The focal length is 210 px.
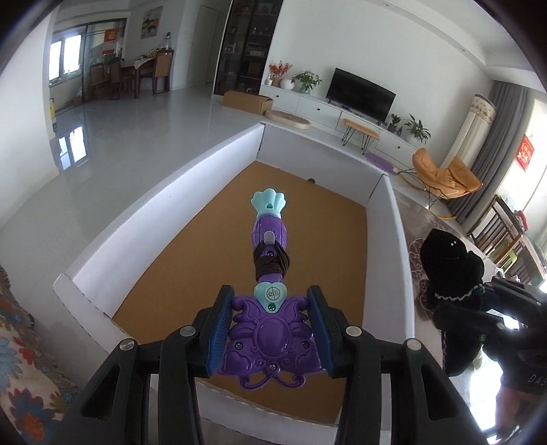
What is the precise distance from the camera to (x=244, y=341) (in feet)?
0.314

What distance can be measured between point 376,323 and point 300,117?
2.961 metres

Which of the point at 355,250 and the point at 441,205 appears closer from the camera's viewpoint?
the point at 355,250

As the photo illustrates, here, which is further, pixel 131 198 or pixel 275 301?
pixel 131 198

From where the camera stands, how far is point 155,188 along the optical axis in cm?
21.3

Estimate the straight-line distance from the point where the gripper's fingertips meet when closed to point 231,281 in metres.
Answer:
0.140

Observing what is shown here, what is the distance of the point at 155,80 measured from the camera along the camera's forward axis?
264.5 centimetres

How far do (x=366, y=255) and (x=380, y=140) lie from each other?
8.860ft

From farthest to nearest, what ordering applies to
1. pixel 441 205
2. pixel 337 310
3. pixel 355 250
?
1. pixel 441 205
2. pixel 355 250
3. pixel 337 310

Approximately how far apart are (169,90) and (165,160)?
2917mm

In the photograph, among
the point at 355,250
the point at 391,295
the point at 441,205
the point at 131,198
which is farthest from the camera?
the point at 441,205

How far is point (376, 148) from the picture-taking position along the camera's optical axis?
7.818 feet

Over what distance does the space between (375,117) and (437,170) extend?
3.774ft

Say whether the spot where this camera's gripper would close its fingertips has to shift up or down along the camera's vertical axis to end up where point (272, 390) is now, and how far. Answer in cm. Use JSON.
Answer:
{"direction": "down", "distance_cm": 12.7}

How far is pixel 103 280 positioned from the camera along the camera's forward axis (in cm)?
15.8

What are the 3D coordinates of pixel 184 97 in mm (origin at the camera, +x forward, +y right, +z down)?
(2793, -1423, -2371)

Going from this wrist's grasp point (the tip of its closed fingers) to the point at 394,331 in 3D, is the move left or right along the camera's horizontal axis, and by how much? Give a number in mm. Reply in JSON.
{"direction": "right", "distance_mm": 130}

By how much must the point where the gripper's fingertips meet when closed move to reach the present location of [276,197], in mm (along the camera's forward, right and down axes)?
(10, 6, -62)

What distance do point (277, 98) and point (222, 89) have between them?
966mm

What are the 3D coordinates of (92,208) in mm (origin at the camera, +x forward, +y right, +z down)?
(1023, -1162, -194)

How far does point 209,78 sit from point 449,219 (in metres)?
4.973

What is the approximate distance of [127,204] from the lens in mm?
1123

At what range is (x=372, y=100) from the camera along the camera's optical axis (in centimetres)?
212.6

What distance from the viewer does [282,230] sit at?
0.429 feet

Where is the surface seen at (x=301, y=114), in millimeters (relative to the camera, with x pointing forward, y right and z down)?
(2539, 456, -1702)

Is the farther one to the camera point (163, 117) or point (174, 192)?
point (163, 117)

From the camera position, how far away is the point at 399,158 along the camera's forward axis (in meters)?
2.329
